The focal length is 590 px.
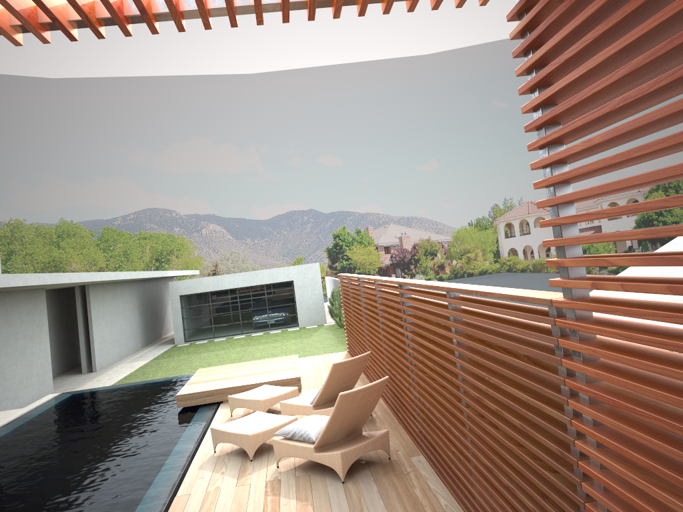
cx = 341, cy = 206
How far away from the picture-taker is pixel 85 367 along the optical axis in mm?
20047

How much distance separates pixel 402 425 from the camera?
693 cm

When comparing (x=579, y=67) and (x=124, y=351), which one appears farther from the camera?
(x=124, y=351)

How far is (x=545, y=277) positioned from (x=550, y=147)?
45.4 m

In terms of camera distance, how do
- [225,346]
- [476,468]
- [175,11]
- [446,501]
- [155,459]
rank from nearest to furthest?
[175,11] < [476,468] < [446,501] < [155,459] < [225,346]

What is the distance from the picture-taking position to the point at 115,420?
9.31 metres

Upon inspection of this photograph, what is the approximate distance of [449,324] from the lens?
4.29 m

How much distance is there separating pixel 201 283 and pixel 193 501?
21631mm

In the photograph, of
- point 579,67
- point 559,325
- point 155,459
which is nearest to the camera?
point 579,67

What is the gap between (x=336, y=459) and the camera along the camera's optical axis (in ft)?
17.9

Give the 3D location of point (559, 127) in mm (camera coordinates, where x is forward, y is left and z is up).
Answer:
(2519, -931, 340)

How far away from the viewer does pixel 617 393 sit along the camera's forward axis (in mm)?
2214

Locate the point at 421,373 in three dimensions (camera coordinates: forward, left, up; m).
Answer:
(5.52, -0.75, -1.57)

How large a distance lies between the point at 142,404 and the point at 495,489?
809 centimetres

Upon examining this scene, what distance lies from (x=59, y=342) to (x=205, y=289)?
22.6 ft

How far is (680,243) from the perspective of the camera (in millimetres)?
14011

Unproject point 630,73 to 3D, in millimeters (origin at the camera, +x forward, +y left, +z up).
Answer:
(1830, -898, 413)

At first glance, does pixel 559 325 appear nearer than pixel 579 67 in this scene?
No

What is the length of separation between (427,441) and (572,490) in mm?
3244

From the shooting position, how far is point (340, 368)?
720 cm

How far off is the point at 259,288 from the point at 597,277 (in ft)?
82.8

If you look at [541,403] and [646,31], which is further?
[541,403]

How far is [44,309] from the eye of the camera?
1642 cm
